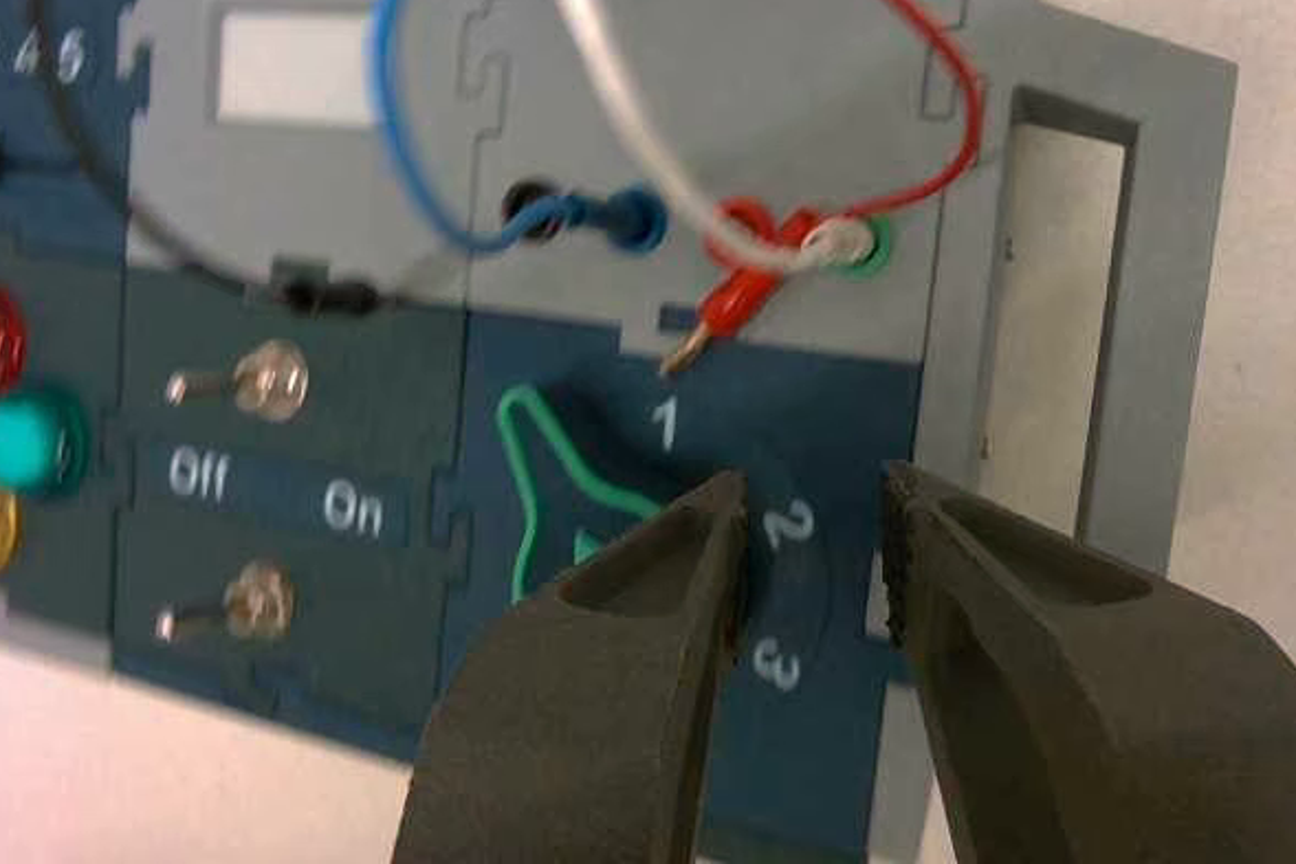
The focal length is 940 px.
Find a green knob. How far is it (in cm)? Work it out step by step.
Location: (29, 434)
Endpoints: (30, 392), (30, 493)
Size in the image = 493 - 392 = 101 px
True size ≈ 2.6 cm
Distance = focal length · true size / size in the image = 940 · 2.6 / 101 = 24.2 cm
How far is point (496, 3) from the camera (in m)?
0.199
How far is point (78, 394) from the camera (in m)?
0.237
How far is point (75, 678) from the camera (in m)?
0.362
